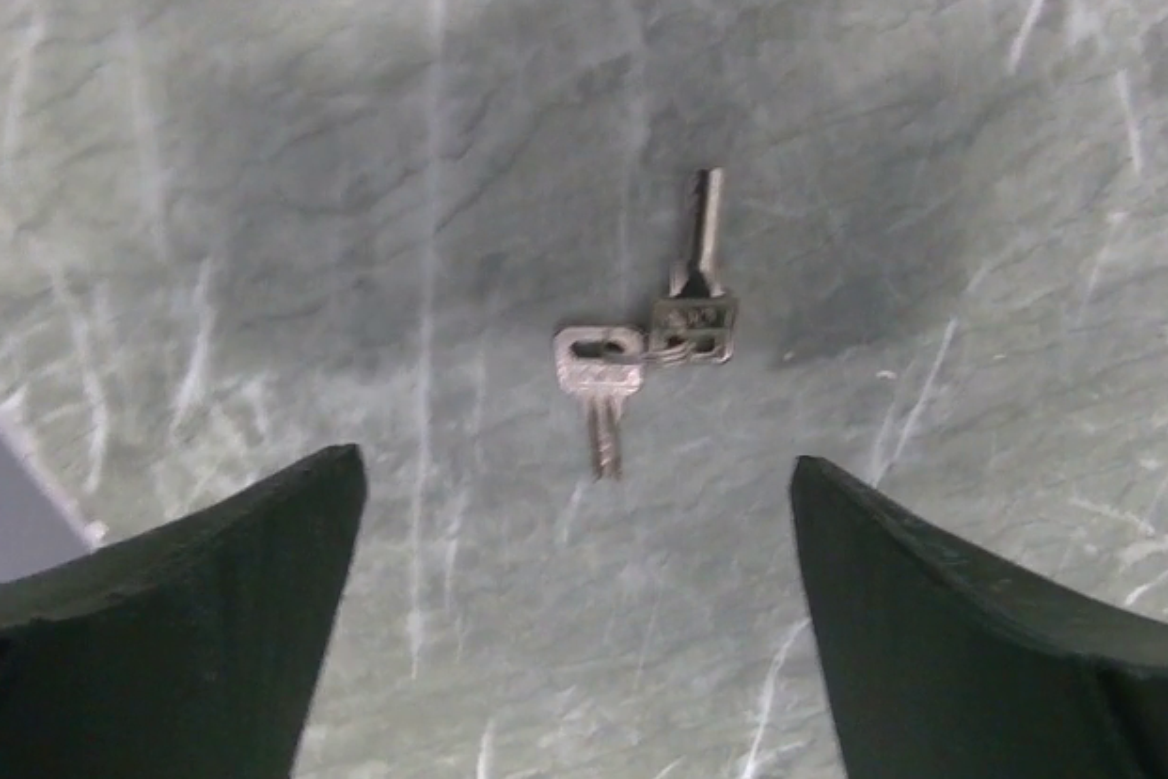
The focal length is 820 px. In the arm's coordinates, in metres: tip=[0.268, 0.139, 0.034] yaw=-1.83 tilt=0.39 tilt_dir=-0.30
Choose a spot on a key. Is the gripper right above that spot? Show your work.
Key: at (597, 350)
Where the gripper would land: (579, 399)
Error right in the image ≈ 0.004 m
Error up in the image ≈ 0.011 m
Image right, in the arm's axes = (cos(yaw), sin(yaw)) = (cos(-1.83), sin(-1.83)) = (-0.256, -0.967)
Image up, in the arm's axes = (-sin(yaw), cos(yaw)) = (0.967, -0.256)
Move = error right × image right + error up × image up = 0.004 × (-0.256, -0.967) + 0.011 × (0.967, -0.256) = (0.010, -0.007) m
Target = tip + move = (0.268, 0.139) + (0.010, -0.007) = (0.278, 0.132) m
Distance to move = √(0.010² + (-0.007)²) = 0.012 m
Lined up (within 0.02 m)? 0.012 < 0.02, so yes
